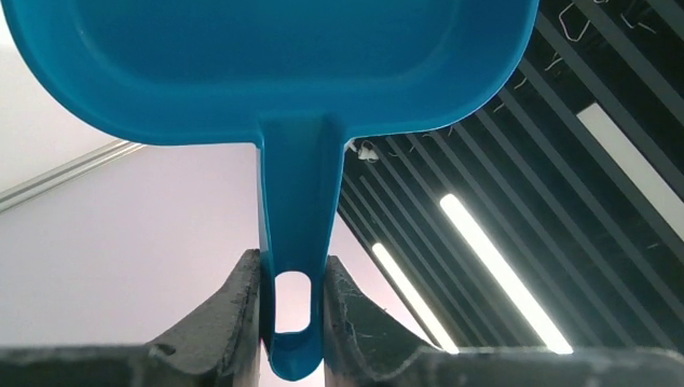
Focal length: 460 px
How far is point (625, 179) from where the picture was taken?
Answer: 6.0 feet
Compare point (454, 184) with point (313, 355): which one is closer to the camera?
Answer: point (313, 355)
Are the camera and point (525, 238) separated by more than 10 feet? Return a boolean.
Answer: false
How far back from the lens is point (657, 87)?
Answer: 5.3 feet
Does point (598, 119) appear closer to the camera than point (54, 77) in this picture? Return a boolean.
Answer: false
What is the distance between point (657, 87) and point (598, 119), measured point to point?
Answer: 0.8 feet
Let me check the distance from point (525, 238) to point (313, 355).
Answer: 7.5 feet
